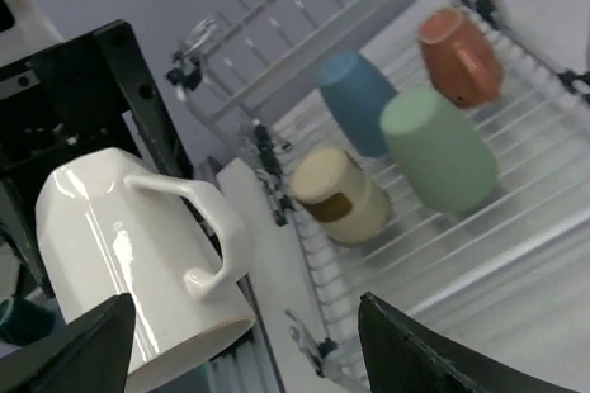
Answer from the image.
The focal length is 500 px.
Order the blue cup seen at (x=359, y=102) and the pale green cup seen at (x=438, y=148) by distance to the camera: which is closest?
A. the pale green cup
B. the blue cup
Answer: A. the pale green cup
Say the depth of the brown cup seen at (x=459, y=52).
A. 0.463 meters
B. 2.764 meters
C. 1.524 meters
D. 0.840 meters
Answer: A. 0.463 meters
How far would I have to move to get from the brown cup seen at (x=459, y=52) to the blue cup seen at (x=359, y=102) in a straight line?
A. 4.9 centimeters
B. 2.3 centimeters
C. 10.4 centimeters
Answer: C. 10.4 centimeters
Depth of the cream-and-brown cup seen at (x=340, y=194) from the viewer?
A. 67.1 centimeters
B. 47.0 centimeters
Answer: B. 47.0 centimeters
